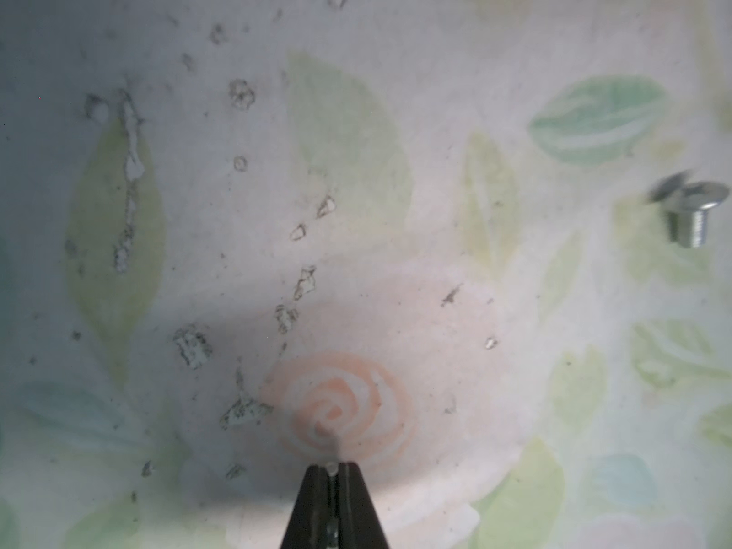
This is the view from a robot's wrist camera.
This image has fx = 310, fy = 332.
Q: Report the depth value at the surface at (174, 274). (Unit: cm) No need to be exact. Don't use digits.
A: eight centimetres
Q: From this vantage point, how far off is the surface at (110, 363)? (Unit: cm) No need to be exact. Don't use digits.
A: eight centimetres
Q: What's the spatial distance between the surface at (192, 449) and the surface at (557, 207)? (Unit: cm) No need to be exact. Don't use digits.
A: thirteen centimetres
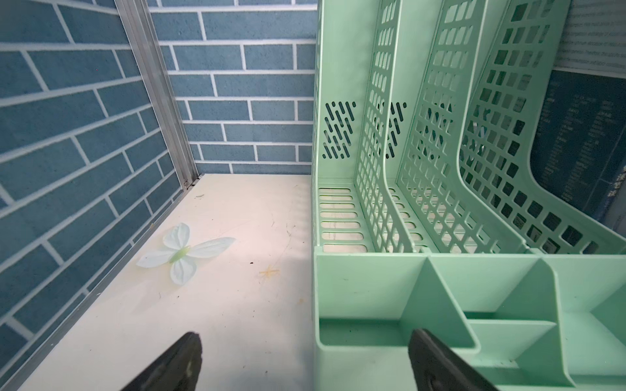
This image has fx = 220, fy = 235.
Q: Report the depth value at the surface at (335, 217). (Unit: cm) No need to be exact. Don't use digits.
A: thirty-three centimetres
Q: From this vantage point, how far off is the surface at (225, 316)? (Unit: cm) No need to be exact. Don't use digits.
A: twenty-two centimetres
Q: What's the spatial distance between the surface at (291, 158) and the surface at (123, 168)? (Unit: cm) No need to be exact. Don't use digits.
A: thirty centimetres
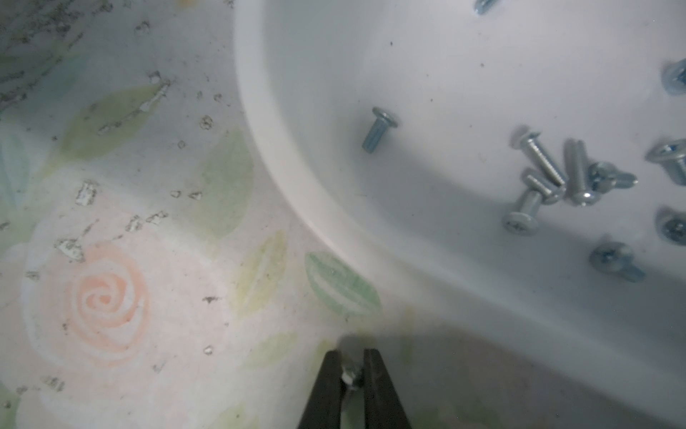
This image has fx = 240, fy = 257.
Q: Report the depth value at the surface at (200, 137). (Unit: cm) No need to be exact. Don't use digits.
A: eleven centimetres
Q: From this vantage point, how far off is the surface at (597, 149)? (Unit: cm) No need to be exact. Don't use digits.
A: ten centimetres
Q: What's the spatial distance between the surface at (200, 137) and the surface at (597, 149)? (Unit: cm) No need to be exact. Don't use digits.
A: seventeen centimetres
